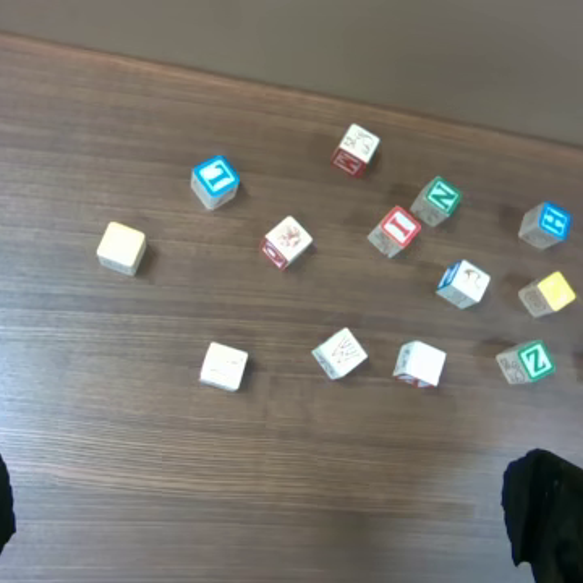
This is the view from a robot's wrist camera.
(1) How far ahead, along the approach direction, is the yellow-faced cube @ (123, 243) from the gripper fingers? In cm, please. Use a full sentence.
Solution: Only counting the approach direction, the yellow-faced cube @ (123, 243) is forward of the fingertip plane by 32.1 cm.
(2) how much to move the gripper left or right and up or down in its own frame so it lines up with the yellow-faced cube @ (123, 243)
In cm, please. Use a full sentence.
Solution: To line the gripper up with the yellow-faced cube @ (123, 243) in its own frame, it should move 11.4 cm to the left and 7.6 cm down.
